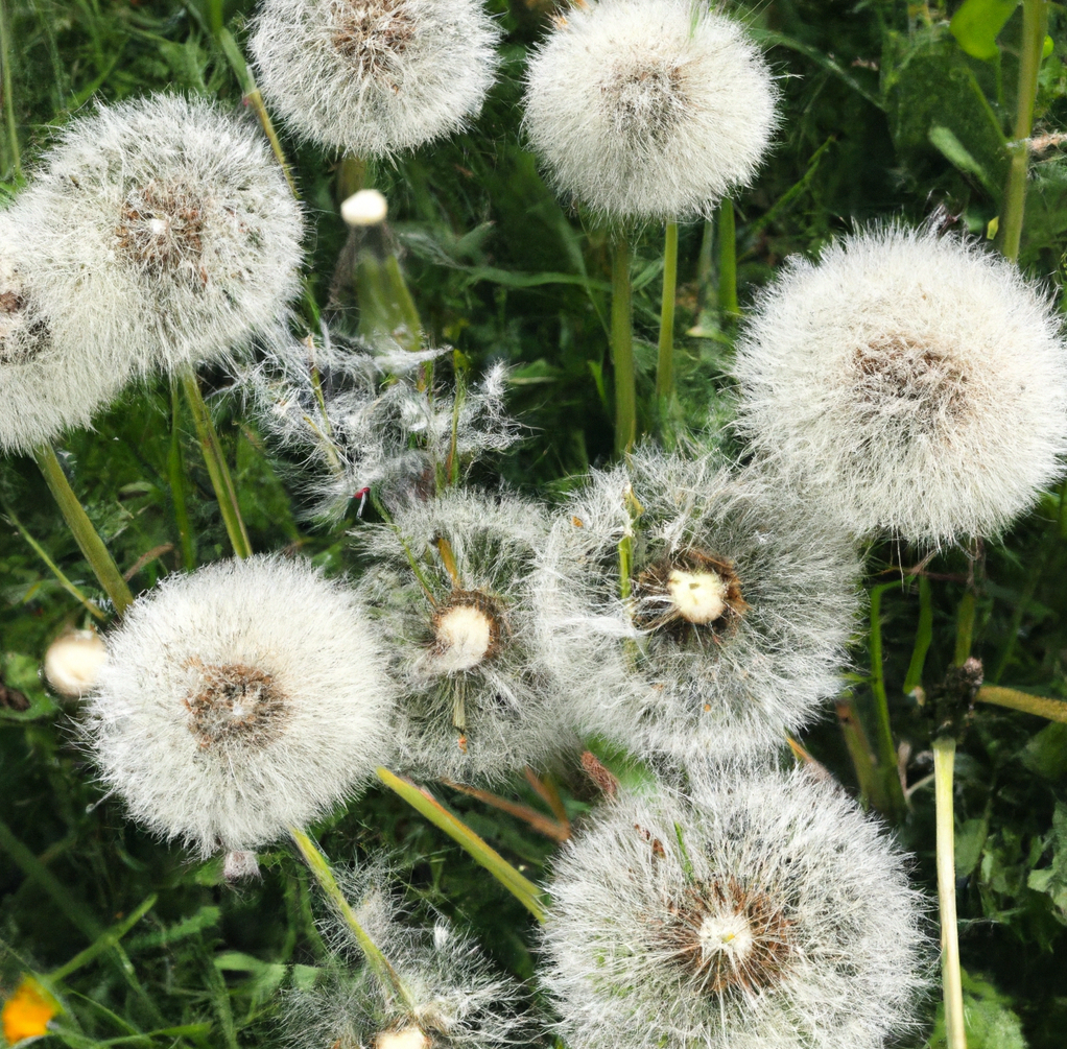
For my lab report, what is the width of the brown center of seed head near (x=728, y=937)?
0.7 in.
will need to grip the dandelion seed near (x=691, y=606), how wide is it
1.8 in.
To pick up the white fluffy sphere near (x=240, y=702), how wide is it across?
1.7 in.
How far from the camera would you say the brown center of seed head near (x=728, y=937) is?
8.2 in.
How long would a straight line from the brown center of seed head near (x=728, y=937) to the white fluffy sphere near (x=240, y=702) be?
2.9 in.
